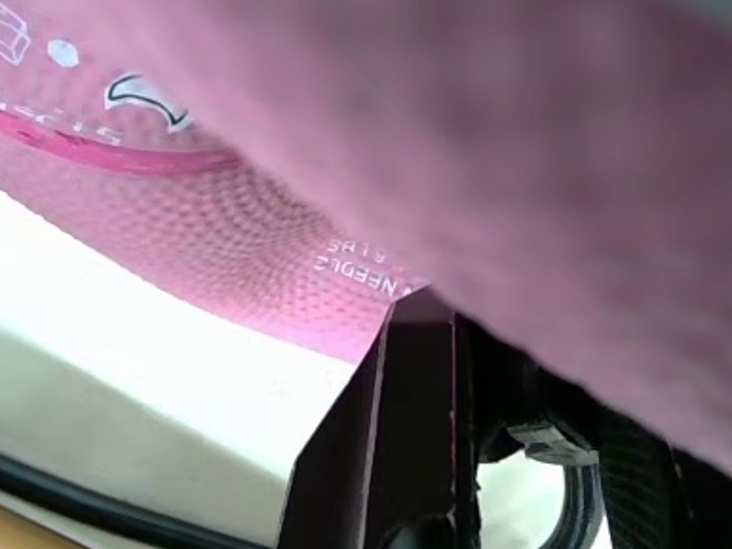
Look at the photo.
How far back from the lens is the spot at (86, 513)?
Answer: The spot at (86, 513) sits about 19.0 cm away.
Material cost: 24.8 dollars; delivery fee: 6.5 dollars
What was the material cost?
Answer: 24.8 dollars
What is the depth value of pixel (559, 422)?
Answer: The camera is 8.1 cm from pixel (559, 422).
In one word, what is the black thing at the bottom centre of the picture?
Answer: Gripper
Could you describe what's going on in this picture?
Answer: A black gripper reaches in from the bottom of a close-up view, next to pink material with a dimpled texture and some pale printed markings. A blurry pink area fills the upper right. Behind them is a bright white surface, with a dark curved line at the lower left.
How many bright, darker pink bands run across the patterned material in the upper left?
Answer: There is one bright pink band.
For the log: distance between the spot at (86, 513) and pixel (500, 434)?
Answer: Around 13.9 cm, point to point.
